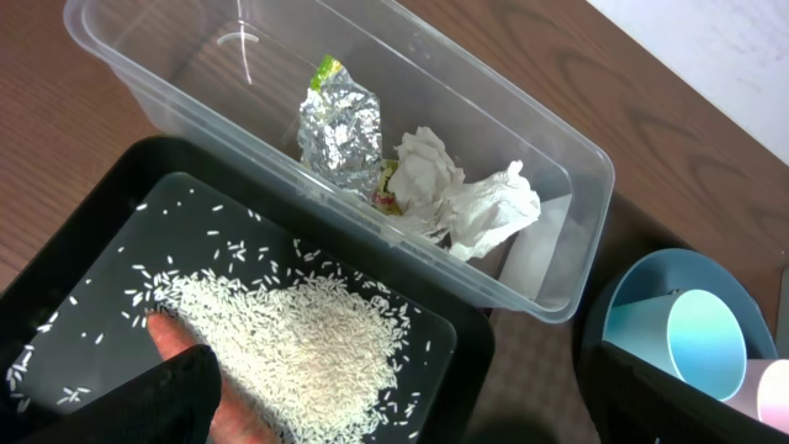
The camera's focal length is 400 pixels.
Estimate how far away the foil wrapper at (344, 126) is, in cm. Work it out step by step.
Physical size ~ 6.3 cm
Opposite edges: (302, 105), (381, 145)
Apparent size = sqrt((381 - 302)**2 + (145 - 105)**2) = 89 px
Depth = focal length * physical size / apparent size = 400 * 6.3 / 89 = 28.3 cm
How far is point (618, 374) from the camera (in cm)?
8.1
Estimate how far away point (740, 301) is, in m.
0.364
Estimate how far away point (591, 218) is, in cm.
27.3
